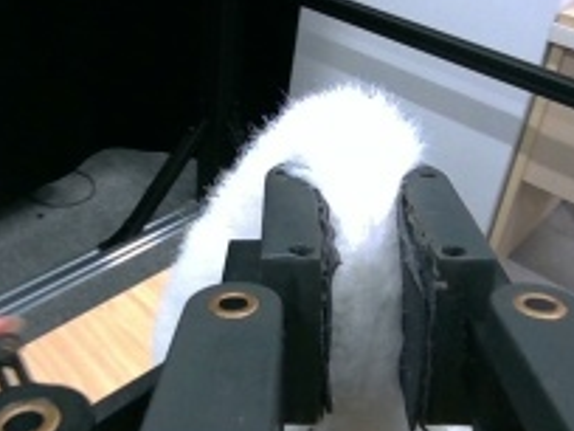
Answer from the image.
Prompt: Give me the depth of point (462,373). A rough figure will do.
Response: Depth: 3 inches.

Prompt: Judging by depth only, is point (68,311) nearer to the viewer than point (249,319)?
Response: Nope.

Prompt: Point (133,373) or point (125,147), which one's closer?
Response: It's point (133,373).

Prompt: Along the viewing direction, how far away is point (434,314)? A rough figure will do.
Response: It's about 3 inches away.

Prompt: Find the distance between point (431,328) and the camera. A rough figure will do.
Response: 3 inches, roughly.

